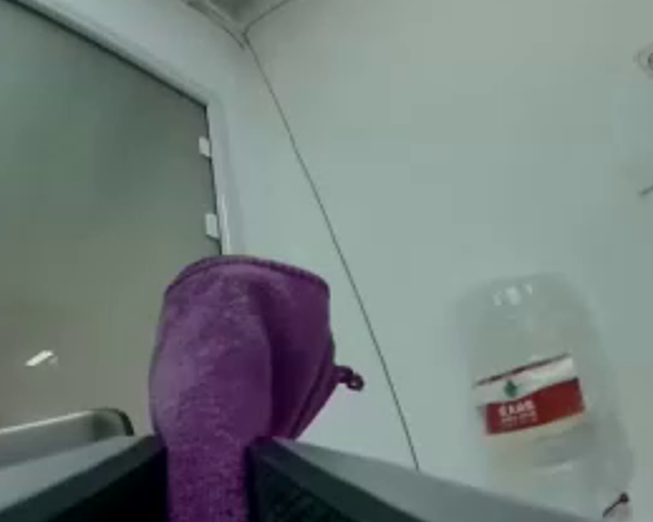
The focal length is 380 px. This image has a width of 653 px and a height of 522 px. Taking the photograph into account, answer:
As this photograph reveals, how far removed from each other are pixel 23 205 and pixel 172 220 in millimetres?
418

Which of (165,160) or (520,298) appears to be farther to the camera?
(165,160)

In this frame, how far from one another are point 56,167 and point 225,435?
0.926m

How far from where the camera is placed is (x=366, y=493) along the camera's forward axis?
73mm

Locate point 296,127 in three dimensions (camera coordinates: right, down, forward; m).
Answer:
(-0.104, -0.524, 1.455)

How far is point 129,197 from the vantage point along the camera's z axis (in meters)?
0.897

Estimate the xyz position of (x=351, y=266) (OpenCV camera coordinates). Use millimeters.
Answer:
(77, 15, 1175)

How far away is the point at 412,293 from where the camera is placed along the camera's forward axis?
1054 mm

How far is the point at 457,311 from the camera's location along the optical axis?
2.540ft

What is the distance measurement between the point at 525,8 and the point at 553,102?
0.353 metres

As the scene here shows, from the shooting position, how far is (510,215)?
0.962 meters

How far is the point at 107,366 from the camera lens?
686 mm

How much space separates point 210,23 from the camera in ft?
5.596

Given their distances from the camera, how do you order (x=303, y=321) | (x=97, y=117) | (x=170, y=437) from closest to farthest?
(x=170, y=437), (x=303, y=321), (x=97, y=117)

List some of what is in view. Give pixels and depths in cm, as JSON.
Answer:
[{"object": "purple cloth", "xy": [235, 344], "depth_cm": 10.7}]

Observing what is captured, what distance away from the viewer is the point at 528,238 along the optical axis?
0.926 m

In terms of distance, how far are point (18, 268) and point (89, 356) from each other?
0.235 meters

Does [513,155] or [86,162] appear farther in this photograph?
[513,155]
